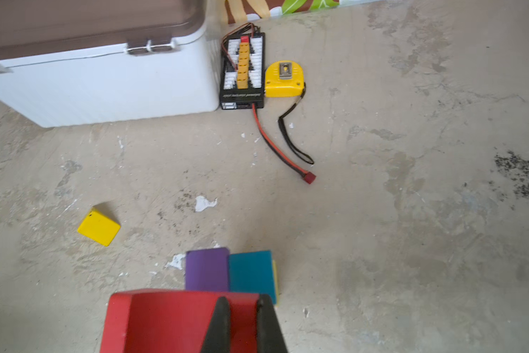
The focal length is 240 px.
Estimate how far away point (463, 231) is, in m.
0.27
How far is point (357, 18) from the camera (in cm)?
41.6
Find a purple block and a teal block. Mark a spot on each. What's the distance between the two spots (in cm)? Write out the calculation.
Purple block: pixel (206, 269), depth ≈ 15.7 cm
Teal block: pixel (253, 271), depth ≈ 15.3 cm
Offset in the image plane ≈ 3.0 cm
Depth offset = 15.7 − 15.3 = 0.4 cm
Distance = √(offset in the image plane² + depth offset²) = √(3.0² + 0.4²) = 3.0 cm
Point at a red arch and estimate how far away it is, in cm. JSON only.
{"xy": [164, 335], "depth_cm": 9.4}
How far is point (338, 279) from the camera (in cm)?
26.4
